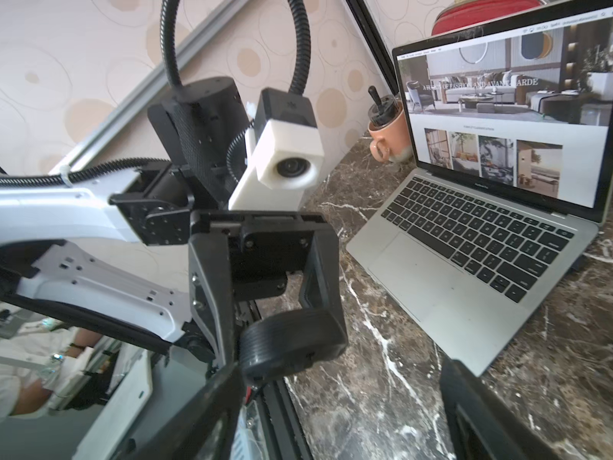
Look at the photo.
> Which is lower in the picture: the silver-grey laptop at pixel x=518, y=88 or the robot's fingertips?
the robot's fingertips
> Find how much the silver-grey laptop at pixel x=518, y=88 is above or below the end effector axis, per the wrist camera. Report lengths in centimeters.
up: 9.0 cm
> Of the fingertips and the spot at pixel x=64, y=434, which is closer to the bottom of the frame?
the spot at pixel x=64, y=434
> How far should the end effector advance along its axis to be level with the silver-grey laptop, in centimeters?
25.2 cm
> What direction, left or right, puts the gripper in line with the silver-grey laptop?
right
